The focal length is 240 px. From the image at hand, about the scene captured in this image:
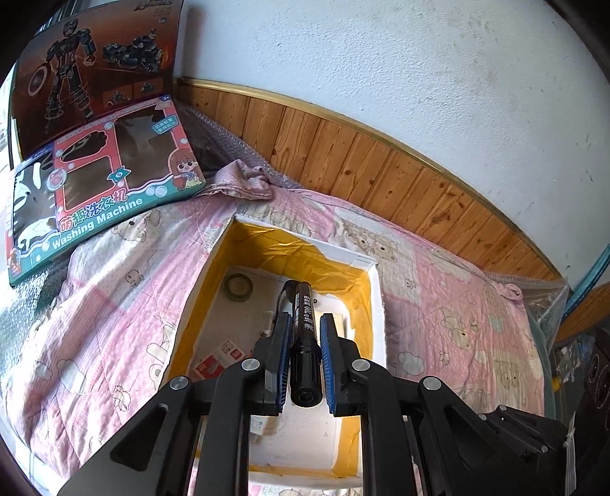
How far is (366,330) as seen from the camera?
0.305m

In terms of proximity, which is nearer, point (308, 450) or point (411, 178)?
point (308, 450)

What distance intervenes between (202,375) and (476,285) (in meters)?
0.788

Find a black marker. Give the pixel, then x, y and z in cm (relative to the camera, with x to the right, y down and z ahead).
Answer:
(302, 327), at (-0.1, 3.6, 11.9)

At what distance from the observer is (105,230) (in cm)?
30.0

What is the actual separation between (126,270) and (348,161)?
53.1cm

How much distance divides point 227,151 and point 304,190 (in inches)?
9.13

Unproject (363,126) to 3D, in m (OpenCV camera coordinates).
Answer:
(0.135, -0.305, 0.470)

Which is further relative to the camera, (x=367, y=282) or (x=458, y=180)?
(x=458, y=180)

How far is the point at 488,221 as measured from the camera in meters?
0.536

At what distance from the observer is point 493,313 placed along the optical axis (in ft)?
1.837

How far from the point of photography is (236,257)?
373 mm

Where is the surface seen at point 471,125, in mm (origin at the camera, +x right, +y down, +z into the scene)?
(399, -319, 385)

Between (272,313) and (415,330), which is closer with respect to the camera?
(272,313)

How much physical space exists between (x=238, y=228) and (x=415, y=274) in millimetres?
442

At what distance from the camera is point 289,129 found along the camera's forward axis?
509 mm

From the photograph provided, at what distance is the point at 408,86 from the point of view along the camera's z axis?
37.5 cm

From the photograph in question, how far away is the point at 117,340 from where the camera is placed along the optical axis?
0.247m
